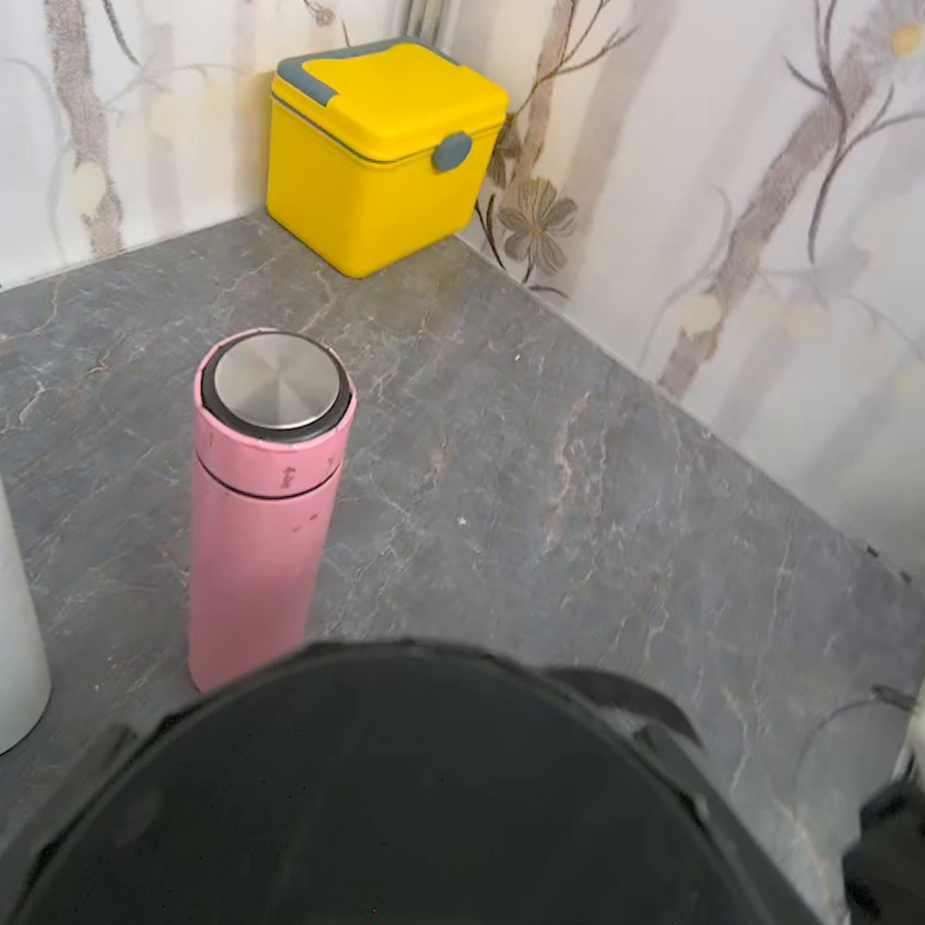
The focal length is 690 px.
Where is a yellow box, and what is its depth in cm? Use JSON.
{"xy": [386, 119], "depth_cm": 62.0}
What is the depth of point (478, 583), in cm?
49.0
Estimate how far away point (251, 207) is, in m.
0.788
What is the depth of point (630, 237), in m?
0.733
